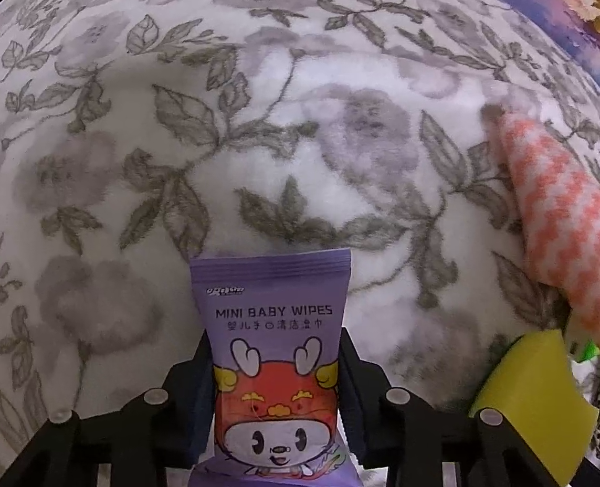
**closer one? point [36, 343] / point [276, 64]
(1) point [276, 64]
(2) point [36, 343]**
2

**Estimate the camera's range to point [413, 236].
(1) 15.2 cm
(2) 7.0 cm
(3) 32.9 cm**
1

**Okay, point [228, 223] versus point [252, 293]: which one's closer to the camera?
(1) point [228, 223]
(2) point [252, 293]**
2

**Is point [210, 234] less than 8 cm from the camera?
(1) Yes
(2) No**
2

**Give me the depth of point [125, 184].
(1) 4.6 cm
(2) 8.0 cm
(3) 14.0 cm
(4) 24.3 cm**
3

**Please give distance of point [125, 184] from point [413, 236].
(1) 14.4 cm
(2) 24.7 cm
(3) 4.9 cm
(4) 8.4 cm**
1

**Find the real distance, not the image one, between point [276, 64] and point [36, 343].
(1) 13.7 cm
(2) 9.5 cm
(3) 19.8 cm**
3

